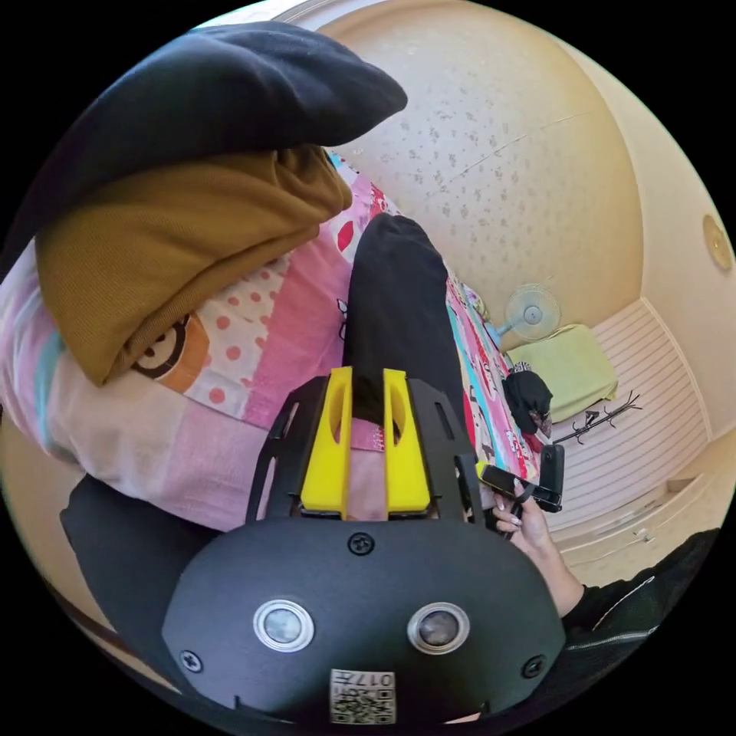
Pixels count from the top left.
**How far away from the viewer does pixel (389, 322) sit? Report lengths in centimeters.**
36.9 cm

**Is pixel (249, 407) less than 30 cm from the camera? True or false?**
true

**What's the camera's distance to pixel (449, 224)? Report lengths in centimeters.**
152.2 cm

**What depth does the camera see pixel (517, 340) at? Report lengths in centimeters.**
258.1 cm

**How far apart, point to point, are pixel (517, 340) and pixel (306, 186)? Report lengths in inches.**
126.3 in

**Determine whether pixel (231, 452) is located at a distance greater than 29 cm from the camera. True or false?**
false

